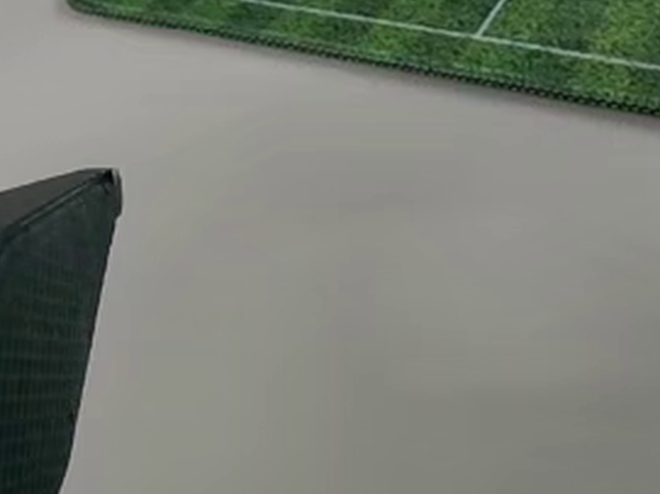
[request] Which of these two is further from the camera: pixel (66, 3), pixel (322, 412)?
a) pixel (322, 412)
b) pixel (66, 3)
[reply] b
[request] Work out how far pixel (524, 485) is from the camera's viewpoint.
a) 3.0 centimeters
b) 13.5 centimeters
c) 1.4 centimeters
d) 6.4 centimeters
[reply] b
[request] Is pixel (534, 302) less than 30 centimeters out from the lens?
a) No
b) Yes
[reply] b
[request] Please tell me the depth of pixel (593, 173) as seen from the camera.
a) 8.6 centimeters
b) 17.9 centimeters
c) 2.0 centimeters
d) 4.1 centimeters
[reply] b
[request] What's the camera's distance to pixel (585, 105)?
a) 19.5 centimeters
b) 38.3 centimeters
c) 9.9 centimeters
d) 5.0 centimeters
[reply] a
